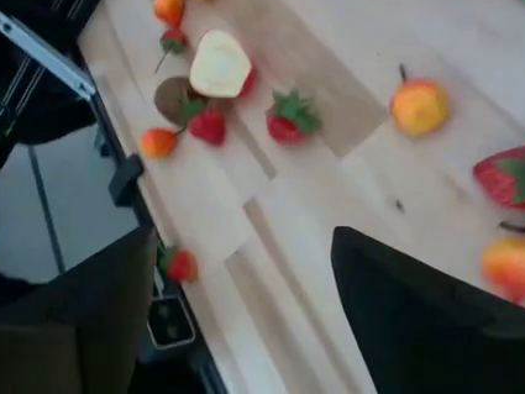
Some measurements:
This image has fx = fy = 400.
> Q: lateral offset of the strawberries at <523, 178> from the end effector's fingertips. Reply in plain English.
Roughly 140 mm to the right for the strawberries at <523, 178>.
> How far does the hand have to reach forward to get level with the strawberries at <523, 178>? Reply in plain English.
About 82 mm, forward only.
